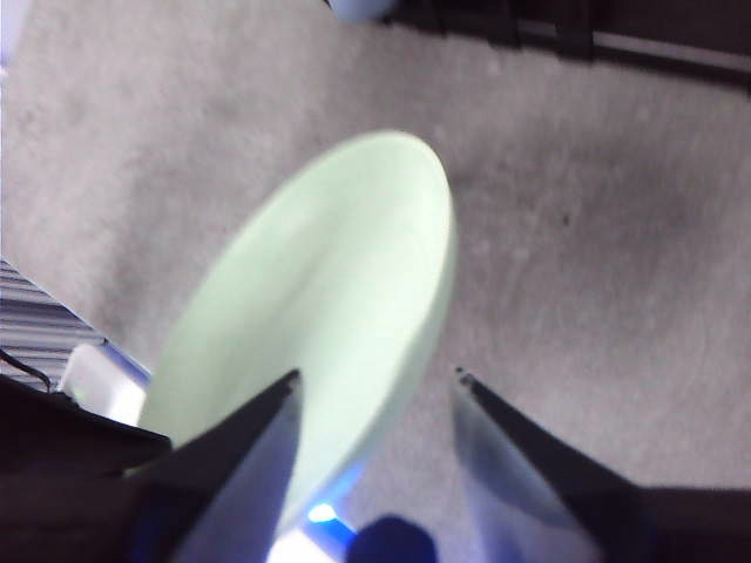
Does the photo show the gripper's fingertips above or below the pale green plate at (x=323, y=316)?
Below.
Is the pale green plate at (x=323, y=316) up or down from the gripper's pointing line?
Down.
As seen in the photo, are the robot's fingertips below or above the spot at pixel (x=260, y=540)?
Above.
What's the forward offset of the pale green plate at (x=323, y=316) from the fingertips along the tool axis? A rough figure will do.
17 centimeters.
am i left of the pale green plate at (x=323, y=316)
No.
